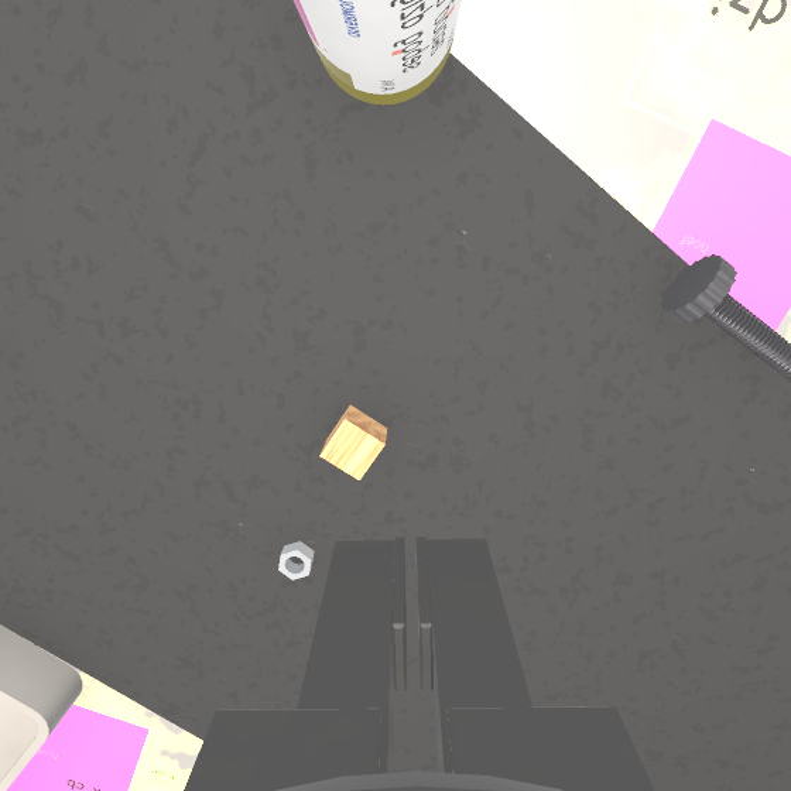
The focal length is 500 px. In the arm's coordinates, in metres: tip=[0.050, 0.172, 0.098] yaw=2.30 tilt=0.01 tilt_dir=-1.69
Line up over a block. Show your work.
Block: pixel (355, 442)
Where the gripper would land: (409, 396)
Error right in the picture ≈ -0.024 m
Error up in the picture ≈ -0.015 m
Picture right, in the arm's axes = (cos(yaw), sin(yaw)) = (cos(2.30), sin(2.30)) = (-0.666, 0.746)
Picture up, in the arm's axes = (-sin(yaw), cos(yaw)) = (-0.746, -0.666)
Move = error right × picture right + error up × picture up = -0.024 × (-0.666, 0.746) + (-0.015) × (-0.746, -0.666) = (0.027, -0.008) m
New position = tip + move = (0.050, 0.172) + (0.027, -0.008) = (0.077, 0.164) m
Length of the move = √(0.027² + (-0.008)²) = 0.028 m
Lined up before the move (within 0.02 m)? 0.028 ≥ 0.02, so no
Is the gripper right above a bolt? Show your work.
Bolt: pixel (706, 295)
Where the gripper would land: (409, 396)
Error right in the picture ≈ 0.119 m
Error up in the picture ≈ 0.046 m
Picture right, in the arm's axes = (cos(yaw), sin(yaw)) = (cos(2.30), sin(2.30)) = (-0.666, 0.746)
Picture up, in the arm's axes = (-sin(yaw), cos(yaw)) = (-0.746, -0.666)
Move = error right × picture right + error up × picture up = 0.119 × (-0.666, 0.746) + 0.046 × (-0.746, -0.666) = (-0.114, 0.058) m
New position = tip + move = (0.050, 0.172) + (-0.114, 0.058) = (-0.064, 0.230) m
Length of the move = √((-0.114)² + 0.058²) = 0.128 m
Lined up (within 0.02 m)? 0.128 ≥ 0.02, so no
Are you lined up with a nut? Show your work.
Nut: pixel (295, 568)
Where the gripper would land: (409, 396)
Error right in the picture ≈ -0.062 m
Error up in the picture ≈ -0.092 m
Picture right, in the arm's axes = (cos(yaw), sin(yaw)) = (cos(2.30), sin(2.30)) = (-0.666, 0.746)
Picture up, in the arm's axes = (-sin(yaw), cos(yaw)) = (-0.746, -0.666)
Move = error right × picture right + error up × picture up = -0.062 × (-0.666, 0.746) + (-0.092) × (-0.746, -0.666) = (0.110, 0.015) m
New position = tip + move = (0.050, 0.172) + (0.110, 0.015) = (0.160, 0.187) m
Length of the move = √(0.110² + 0.015²) = 0.111 m
Lined up (within 0.02 m)? 0.111 ≥ 0.02, so no
